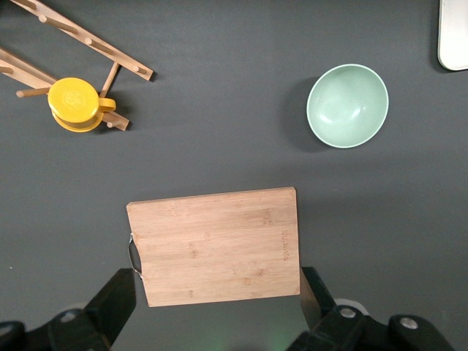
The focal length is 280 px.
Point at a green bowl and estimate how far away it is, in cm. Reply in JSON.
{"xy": [348, 99], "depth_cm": 49.9}
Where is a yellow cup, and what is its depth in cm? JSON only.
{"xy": [78, 109], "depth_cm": 41.5}
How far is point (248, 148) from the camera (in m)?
0.536
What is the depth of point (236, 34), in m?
0.485
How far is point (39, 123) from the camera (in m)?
0.524
